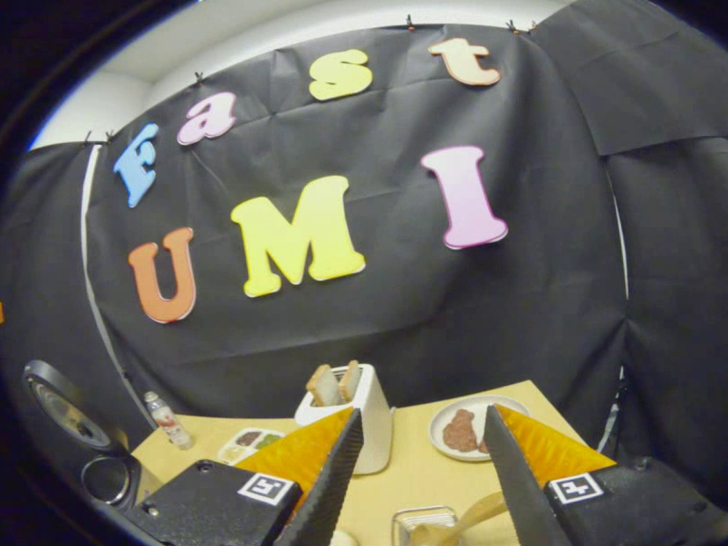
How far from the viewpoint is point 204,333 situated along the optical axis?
0.782 metres

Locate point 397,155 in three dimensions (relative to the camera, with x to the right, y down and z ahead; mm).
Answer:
(79, -372, 749)

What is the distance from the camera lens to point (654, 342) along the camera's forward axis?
0.489 metres

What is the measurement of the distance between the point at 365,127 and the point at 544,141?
53.5cm

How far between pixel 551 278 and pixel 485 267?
0.659ft

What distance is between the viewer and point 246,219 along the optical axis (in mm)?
782

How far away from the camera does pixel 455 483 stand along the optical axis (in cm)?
32.4

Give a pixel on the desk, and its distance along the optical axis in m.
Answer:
(417, 474), 0.374 m

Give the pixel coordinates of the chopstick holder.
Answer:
(428, 538)

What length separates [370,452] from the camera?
39.9 centimetres

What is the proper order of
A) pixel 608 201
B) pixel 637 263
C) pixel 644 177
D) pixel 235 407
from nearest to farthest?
pixel 644 177 → pixel 637 263 → pixel 608 201 → pixel 235 407

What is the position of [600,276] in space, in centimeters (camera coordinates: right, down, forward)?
(67.8, -0.5, 64.5)

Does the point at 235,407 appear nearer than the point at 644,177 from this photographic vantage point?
No

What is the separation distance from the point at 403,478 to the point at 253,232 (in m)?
0.756

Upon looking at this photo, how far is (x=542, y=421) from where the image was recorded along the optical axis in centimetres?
40.0

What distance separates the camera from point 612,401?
0.640 meters

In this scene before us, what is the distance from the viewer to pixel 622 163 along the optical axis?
1.795ft

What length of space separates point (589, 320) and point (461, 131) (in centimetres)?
73.3

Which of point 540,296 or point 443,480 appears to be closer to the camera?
point 443,480
